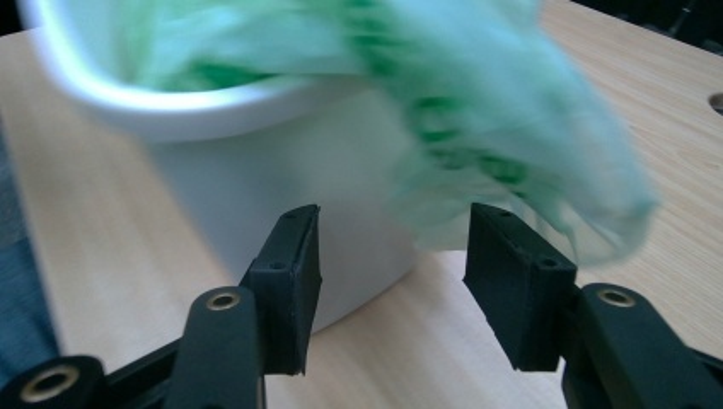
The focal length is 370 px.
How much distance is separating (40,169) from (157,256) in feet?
0.449

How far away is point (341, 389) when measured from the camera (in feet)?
0.595

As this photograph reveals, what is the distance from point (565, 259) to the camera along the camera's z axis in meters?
0.074

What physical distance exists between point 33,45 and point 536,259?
1.735ft

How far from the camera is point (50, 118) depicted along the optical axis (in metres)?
0.314

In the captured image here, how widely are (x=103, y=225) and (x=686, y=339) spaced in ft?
1.158

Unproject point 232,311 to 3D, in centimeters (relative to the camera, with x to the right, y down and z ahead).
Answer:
(-2.3, 1.9, 6.5)

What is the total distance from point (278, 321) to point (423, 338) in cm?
14.2

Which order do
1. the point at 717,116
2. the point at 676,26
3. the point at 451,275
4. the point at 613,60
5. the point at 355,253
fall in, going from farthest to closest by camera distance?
the point at 676,26, the point at 613,60, the point at 717,116, the point at 451,275, the point at 355,253

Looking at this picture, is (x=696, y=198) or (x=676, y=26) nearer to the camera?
(x=696, y=198)

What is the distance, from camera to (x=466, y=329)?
200 mm

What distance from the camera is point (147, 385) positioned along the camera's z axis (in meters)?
0.064

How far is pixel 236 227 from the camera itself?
0.124 metres

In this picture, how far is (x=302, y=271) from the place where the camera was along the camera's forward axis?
0.257ft

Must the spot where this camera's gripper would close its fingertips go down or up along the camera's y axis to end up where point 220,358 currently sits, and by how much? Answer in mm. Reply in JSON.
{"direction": "down", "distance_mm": 16}

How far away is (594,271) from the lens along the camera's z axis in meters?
0.223

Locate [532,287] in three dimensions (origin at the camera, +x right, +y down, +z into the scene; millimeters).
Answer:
(34, 16, 73)

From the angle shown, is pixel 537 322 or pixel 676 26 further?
pixel 676 26

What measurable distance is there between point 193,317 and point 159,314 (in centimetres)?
17.1

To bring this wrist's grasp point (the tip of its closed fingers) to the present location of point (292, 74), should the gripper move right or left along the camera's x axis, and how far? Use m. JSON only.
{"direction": "left", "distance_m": 0.024}

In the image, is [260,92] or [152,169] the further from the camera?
[152,169]

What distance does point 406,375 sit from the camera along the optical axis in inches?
7.31

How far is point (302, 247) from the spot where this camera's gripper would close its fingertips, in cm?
3.7

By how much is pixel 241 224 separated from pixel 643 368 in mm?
107

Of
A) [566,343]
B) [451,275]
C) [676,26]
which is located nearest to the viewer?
[566,343]

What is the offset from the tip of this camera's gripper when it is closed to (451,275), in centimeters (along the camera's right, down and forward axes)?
(4.5, 3.6, 10.9)

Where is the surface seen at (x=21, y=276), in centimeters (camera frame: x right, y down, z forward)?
(-27.2, 5.8, 29.5)
